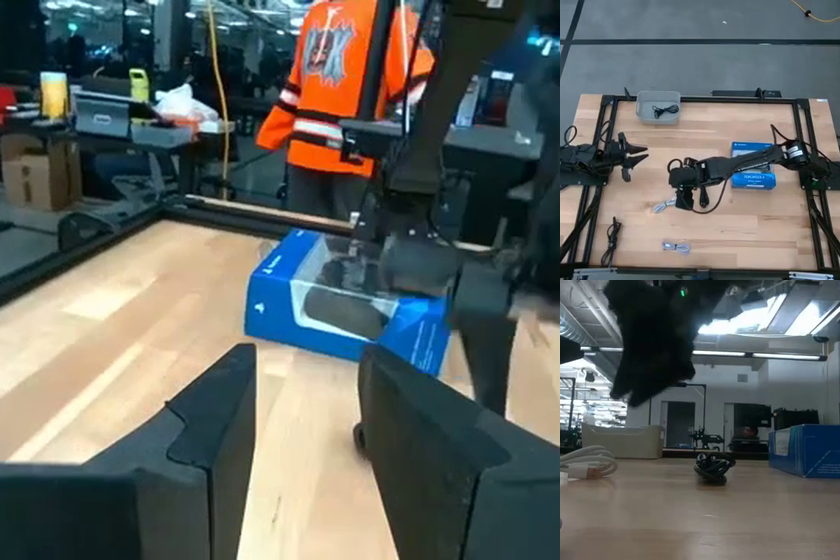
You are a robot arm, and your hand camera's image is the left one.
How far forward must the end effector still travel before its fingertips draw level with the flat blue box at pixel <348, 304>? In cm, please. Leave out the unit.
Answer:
32.6
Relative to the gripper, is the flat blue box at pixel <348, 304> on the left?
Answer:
no
